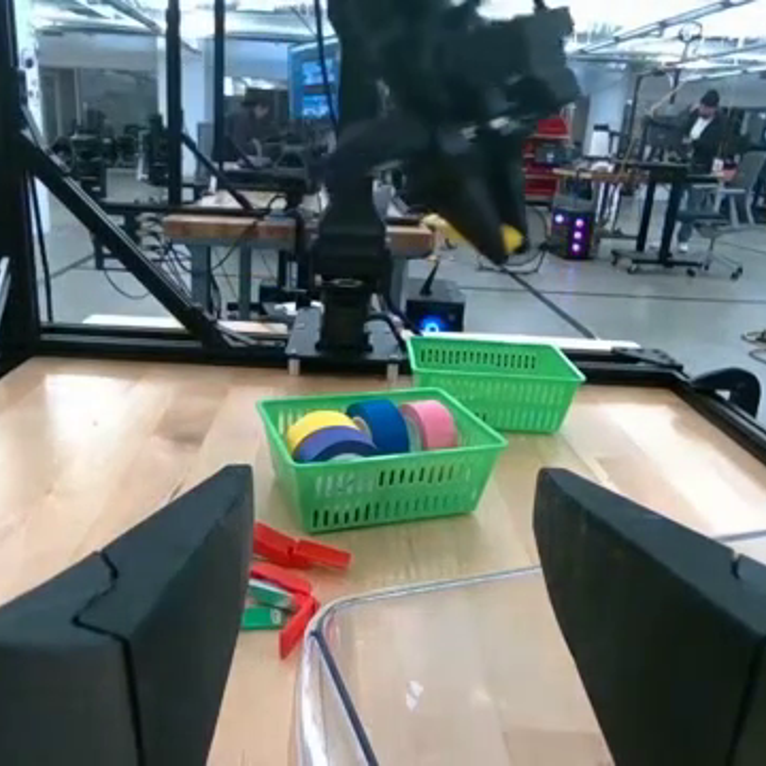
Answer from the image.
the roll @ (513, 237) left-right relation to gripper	right
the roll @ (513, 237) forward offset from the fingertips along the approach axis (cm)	34.0
